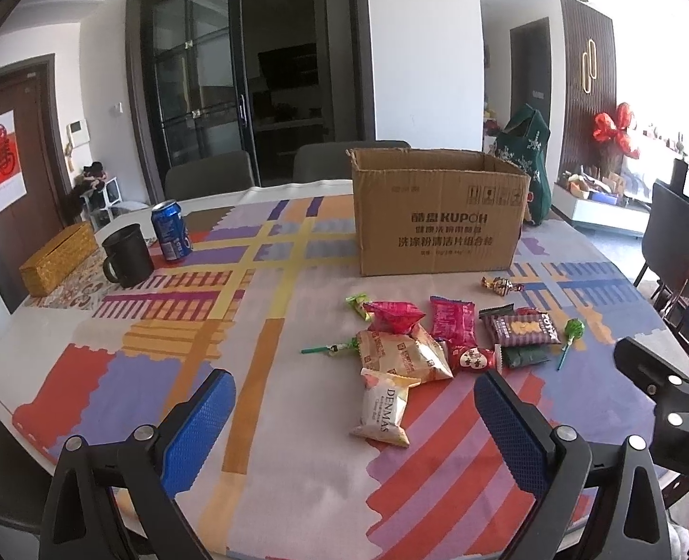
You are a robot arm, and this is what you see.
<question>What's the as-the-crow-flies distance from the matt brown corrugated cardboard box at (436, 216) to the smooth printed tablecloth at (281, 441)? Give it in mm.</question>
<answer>distance from the matt brown corrugated cardboard box at (436, 216) to the smooth printed tablecloth at (281, 441) is roughly 300 mm</answer>
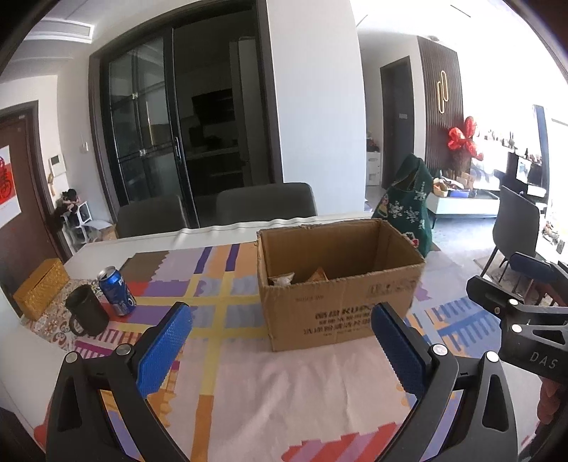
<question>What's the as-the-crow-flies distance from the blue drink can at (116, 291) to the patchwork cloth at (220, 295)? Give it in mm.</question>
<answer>distance from the blue drink can at (116, 291) to the patchwork cloth at (220, 295) is roughly 240 mm</answer>
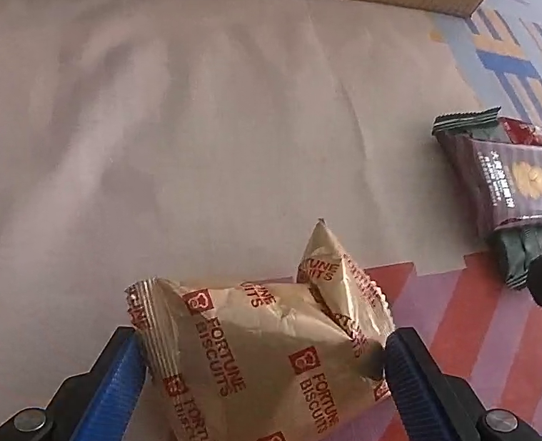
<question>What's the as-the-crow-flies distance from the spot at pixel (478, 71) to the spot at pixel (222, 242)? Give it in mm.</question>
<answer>distance from the spot at pixel (478, 71) to the spot at pixel (222, 242) is roughly 194 mm</answer>
